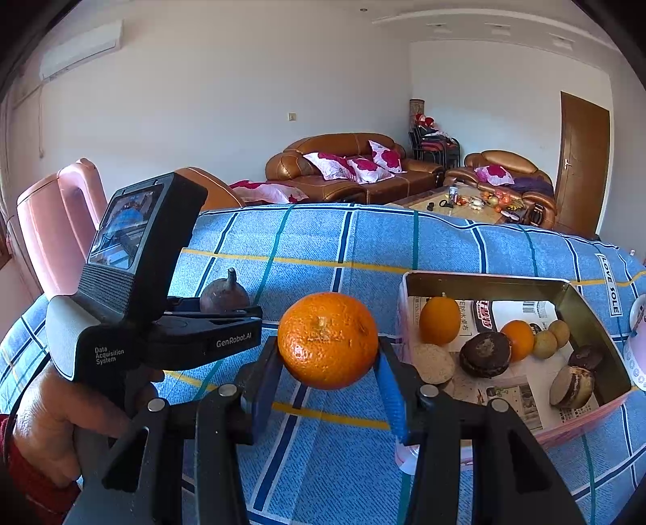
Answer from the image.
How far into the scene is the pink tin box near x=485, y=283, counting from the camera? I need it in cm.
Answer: roughly 19.9 cm
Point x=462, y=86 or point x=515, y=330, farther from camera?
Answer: point x=462, y=86
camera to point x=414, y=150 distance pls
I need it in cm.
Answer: roughly 334.1 cm
